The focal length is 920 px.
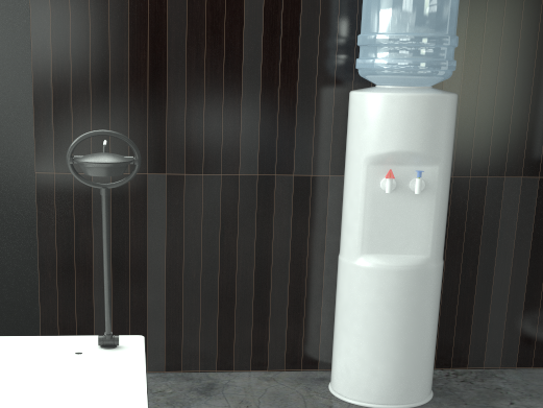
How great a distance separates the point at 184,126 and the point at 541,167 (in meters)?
1.55

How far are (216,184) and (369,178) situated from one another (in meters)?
0.69

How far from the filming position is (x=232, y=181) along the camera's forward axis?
12.8 feet

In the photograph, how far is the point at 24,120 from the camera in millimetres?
3757

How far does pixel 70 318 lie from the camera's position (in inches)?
154

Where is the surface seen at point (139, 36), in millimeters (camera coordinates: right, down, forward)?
(-534, -672, 3760)

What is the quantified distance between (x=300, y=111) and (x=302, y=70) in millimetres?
165

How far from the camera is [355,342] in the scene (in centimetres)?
369

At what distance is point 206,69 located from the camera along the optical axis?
12.5 feet

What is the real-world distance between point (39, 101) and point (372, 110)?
1.33 meters

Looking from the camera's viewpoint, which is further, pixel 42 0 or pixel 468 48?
pixel 468 48

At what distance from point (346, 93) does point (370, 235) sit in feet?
2.16

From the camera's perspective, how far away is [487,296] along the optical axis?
165 inches

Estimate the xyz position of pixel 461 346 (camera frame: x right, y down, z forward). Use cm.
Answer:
(86, 65, 421)

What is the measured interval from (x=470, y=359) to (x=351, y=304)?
0.86 m

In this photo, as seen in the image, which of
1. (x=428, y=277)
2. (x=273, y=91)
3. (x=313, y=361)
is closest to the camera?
(x=428, y=277)

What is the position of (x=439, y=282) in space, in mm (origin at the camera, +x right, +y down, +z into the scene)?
(664, 312, 3701)

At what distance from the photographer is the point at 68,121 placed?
3.77 metres

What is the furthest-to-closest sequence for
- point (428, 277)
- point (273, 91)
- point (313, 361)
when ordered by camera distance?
point (313, 361) → point (273, 91) → point (428, 277)

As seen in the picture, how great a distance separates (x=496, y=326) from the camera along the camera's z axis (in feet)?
13.8

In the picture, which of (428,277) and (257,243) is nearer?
(428,277)

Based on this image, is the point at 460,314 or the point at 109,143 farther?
the point at 460,314

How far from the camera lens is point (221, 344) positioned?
404cm
